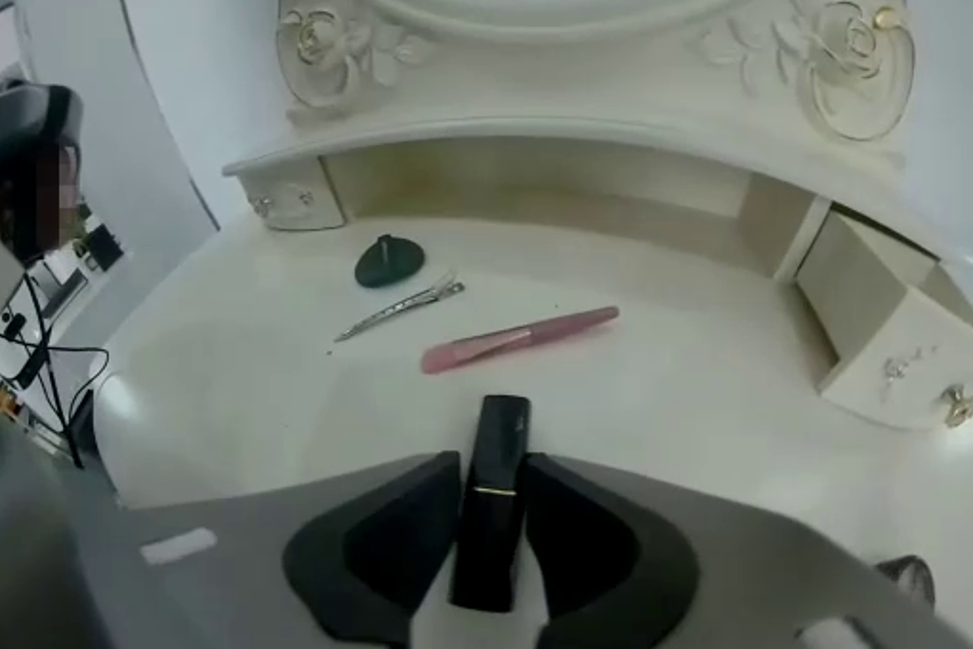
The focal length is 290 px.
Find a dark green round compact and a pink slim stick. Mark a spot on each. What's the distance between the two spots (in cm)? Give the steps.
Dark green round compact: at (386, 262), depth: about 20.1 cm
Pink slim stick: at (519, 338), depth: about 15.3 cm
Difference across the image: about 10.5 cm
Depth difference = 20.1 - 15.3 = 4.8 cm
Distance = sqrt(difference across the image^2 + depth difference^2) = sqrt(10.5^2 + 4.8^2) = 11.5 cm
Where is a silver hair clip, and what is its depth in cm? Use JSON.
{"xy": [393, 310], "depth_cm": 18.3}
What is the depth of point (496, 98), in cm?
23.4
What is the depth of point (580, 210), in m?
0.224
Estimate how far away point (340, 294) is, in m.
0.204
